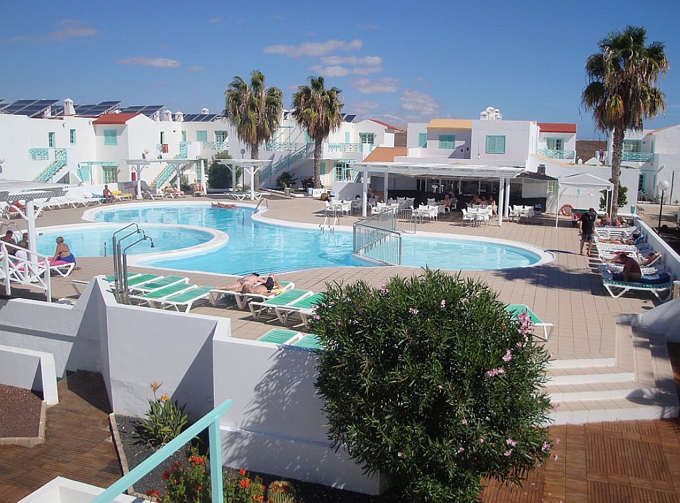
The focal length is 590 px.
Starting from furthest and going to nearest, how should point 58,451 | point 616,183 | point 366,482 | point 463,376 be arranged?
point 616,183
point 58,451
point 366,482
point 463,376

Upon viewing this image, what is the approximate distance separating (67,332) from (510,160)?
24.6 m

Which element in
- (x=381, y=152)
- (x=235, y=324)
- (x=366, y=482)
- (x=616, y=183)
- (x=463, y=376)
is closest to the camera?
(x=463, y=376)

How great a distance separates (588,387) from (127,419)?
6.66 metres

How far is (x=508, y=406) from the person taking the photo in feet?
16.9

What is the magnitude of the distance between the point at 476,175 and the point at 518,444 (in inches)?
791

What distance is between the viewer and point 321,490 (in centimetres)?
680

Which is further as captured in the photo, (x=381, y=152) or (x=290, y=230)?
(x=381, y=152)

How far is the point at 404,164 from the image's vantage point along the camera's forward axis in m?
26.6

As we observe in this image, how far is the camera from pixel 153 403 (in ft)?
27.6

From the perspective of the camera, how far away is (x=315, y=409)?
6879 mm

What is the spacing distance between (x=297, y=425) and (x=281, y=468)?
61 centimetres

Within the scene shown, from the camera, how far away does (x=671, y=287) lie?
1153 centimetres

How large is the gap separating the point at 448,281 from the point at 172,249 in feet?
53.2

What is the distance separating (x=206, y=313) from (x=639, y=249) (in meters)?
12.0

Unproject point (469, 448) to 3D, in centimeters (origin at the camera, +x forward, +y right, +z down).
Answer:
(509, 111, 169)

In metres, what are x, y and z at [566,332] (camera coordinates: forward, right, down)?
(9.70, 3.69, 1.32)

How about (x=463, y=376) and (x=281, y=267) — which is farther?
(x=281, y=267)

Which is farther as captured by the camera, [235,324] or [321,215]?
[321,215]

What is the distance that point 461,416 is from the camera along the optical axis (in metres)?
5.02

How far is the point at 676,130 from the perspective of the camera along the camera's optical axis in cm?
3903

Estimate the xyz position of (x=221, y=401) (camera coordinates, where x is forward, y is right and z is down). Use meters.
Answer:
(7.53, -1.50, 1.90)

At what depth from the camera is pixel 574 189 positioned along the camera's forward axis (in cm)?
2803
